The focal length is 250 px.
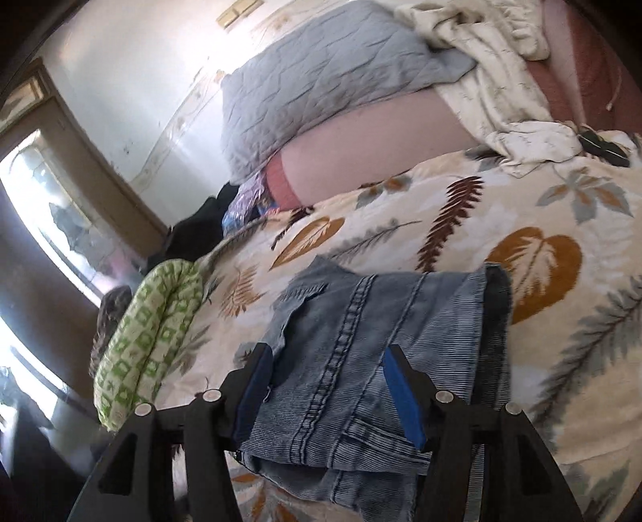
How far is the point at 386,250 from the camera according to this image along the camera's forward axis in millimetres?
332

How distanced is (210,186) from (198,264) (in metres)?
0.543

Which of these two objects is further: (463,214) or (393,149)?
(393,149)

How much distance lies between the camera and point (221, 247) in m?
0.628

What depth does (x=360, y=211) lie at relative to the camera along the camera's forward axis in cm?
45.0

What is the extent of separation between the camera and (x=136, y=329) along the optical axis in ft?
1.411

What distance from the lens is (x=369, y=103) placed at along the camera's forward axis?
1.336 feet

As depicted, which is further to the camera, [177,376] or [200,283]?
[200,283]

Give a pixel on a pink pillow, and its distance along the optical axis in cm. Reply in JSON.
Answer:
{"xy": [369, 161], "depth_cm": 46.6}

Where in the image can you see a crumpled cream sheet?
(502, 80)

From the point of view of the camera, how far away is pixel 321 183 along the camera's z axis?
0.538m

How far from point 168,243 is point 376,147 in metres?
0.668

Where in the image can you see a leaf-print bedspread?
(542, 201)

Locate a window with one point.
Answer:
(48, 209)

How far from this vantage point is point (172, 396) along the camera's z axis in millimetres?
375

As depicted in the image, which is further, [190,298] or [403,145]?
[190,298]

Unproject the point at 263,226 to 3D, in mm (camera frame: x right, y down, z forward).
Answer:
(-161, -148, 619)

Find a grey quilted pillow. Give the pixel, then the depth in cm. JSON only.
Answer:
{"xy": [321, 80], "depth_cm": 37.2}

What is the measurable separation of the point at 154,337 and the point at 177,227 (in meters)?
0.410

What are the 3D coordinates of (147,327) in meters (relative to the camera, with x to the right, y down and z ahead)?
(-0.406, 0.100, 0.453)

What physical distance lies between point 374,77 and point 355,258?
0.356 m

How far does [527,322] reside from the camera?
162 mm

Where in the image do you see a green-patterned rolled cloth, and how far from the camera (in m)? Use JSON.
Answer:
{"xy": [153, 333], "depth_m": 0.465}
